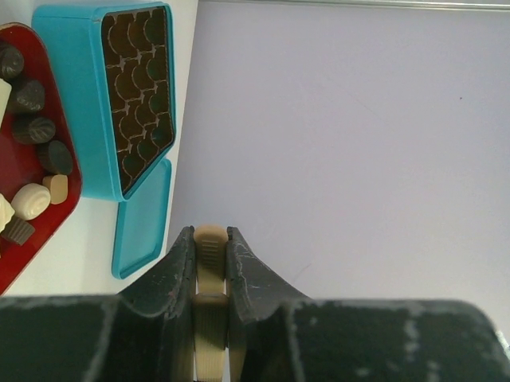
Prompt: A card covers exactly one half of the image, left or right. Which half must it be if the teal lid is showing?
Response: right

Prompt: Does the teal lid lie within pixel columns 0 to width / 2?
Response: yes

